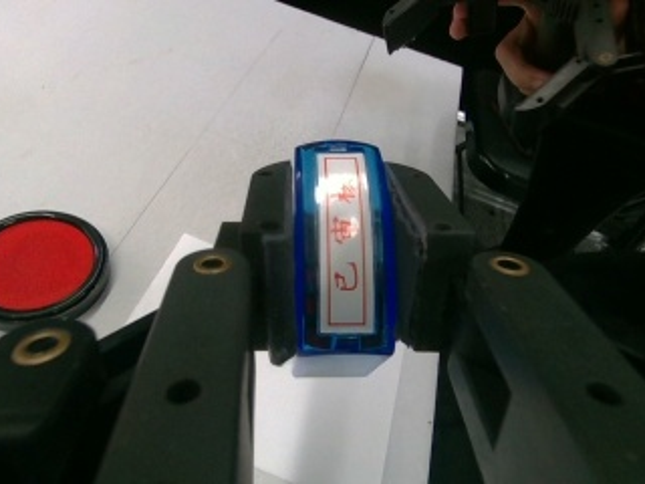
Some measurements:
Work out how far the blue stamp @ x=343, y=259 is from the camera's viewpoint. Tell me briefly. Roughly 9.7 cm from the viewpoint.
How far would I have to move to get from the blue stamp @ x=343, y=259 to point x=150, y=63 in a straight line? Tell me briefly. The distance is about 33.9 cm.
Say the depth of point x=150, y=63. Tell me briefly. Depth: 36.0 cm.
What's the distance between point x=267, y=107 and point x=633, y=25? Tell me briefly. approx 24.7 cm
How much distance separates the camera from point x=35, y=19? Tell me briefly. Somewhere near 35.5 cm.
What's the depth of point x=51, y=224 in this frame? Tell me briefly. 23.3 cm.
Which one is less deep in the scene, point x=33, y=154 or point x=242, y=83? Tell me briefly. Point x=33, y=154 is in front.
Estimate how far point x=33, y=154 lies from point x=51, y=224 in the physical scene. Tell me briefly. My estimate is 7.2 cm.
